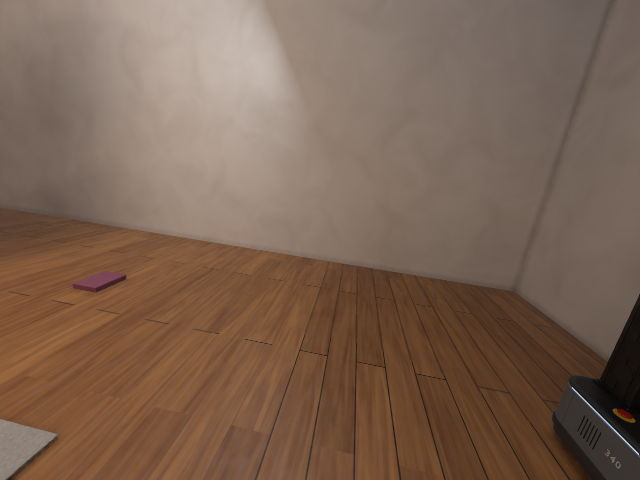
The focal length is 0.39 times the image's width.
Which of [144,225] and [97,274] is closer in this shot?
[97,274]

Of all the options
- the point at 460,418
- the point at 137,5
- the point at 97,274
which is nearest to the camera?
the point at 460,418

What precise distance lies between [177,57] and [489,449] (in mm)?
3381

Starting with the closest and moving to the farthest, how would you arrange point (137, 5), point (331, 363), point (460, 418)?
point (460, 418) → point (331, 363) → point (137, 5)

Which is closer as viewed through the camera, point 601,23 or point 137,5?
point 601,23

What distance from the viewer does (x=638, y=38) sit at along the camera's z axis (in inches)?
65.13

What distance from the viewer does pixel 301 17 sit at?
2190 mm

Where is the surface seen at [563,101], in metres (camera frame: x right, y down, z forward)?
(1.901, -1.081, 2.070)

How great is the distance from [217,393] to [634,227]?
2329mm

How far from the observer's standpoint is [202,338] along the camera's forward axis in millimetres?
1308

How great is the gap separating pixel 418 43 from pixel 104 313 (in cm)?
283.8

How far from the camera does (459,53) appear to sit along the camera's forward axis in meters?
2.093

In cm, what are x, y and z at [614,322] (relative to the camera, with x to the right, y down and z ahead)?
(170.5, 47.8, 153.6)

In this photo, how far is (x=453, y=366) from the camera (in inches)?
52.48

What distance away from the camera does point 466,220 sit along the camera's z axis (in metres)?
2.380

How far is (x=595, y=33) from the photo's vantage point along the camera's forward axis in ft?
6.383

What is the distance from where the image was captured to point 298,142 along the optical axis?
242.8 cm

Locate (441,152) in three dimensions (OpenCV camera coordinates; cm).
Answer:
(104.4, -75.2, 227.8)

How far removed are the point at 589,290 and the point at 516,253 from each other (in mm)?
696

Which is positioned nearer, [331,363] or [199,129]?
[331,363]

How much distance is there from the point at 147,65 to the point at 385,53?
2.156 m

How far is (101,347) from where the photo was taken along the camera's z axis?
1.170m

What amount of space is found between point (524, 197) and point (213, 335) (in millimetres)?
2610
